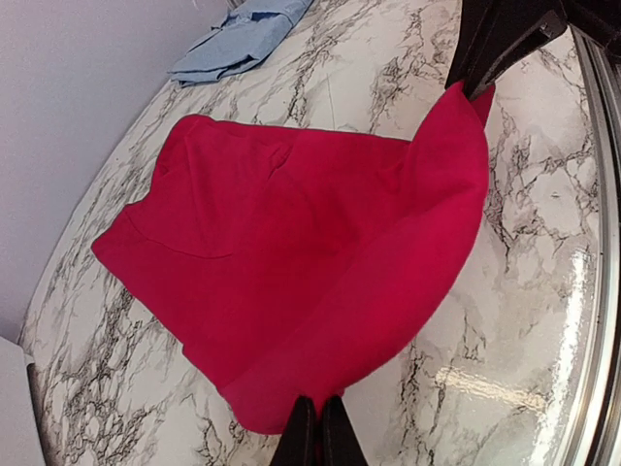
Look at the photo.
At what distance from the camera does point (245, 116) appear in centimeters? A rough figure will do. It's roughly 38 centimetres from the lens.
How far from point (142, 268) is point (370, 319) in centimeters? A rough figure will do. approx 28 centimetres
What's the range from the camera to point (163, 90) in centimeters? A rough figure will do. Looks like 56 centimetres.
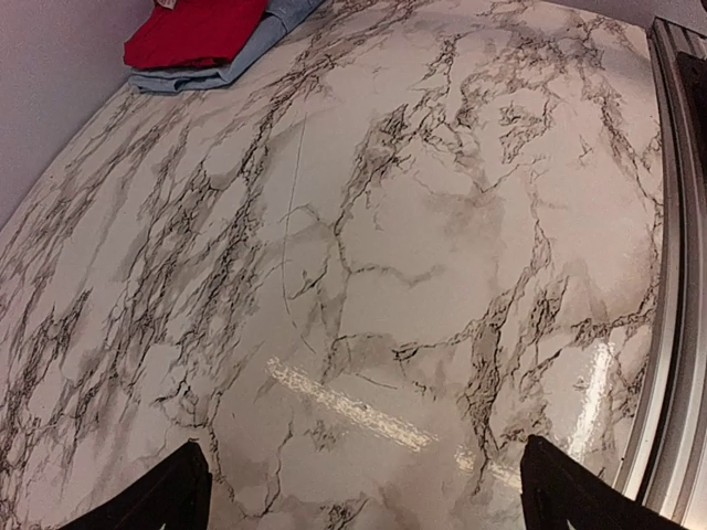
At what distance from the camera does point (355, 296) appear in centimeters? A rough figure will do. It's roughly 21 centimetres from the lens.
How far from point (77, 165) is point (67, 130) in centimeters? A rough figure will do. approx 12 centimetres
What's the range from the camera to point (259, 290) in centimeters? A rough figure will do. Looks like 23 centimetres.
